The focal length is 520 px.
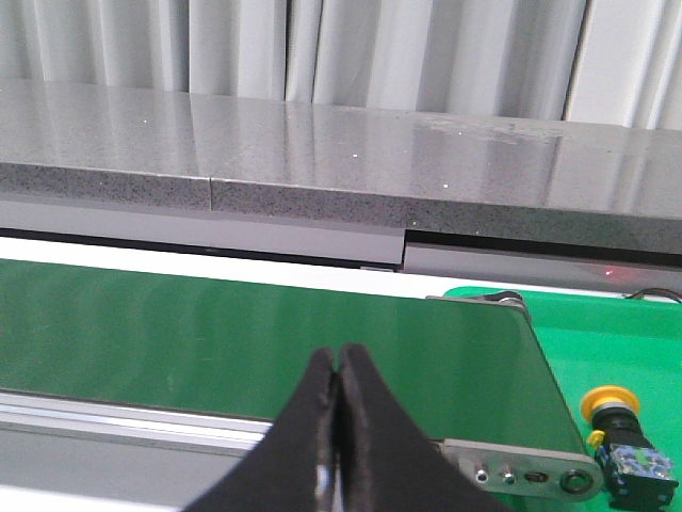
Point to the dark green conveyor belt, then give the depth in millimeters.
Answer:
(266, 341), 346 millimeters

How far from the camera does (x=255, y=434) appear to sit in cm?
27.8

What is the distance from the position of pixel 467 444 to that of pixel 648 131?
3.296 ft

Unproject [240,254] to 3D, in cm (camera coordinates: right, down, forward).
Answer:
(-11.5, 1.3, 62.1)

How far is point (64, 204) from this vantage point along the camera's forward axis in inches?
23.91

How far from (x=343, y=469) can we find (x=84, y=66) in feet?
4.405

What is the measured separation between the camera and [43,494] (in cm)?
30.9

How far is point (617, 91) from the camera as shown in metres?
1.078

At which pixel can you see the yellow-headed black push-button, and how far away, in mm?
(629, 440), 336 mm

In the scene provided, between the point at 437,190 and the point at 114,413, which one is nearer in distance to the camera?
the point at 114,413

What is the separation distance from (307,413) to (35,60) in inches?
54.67

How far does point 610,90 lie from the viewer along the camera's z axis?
3.542ft

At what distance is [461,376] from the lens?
322 mm

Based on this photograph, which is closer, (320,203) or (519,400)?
(519,400)

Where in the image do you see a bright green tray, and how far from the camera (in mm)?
(597, 320), 503 mm

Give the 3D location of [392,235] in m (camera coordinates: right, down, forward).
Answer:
(0.063, -0.010, 0.595)

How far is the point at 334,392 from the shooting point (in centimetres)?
9.1

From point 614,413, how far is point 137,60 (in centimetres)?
117.8

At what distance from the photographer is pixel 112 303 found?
0.380m

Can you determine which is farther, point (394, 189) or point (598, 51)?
point (598, 51)
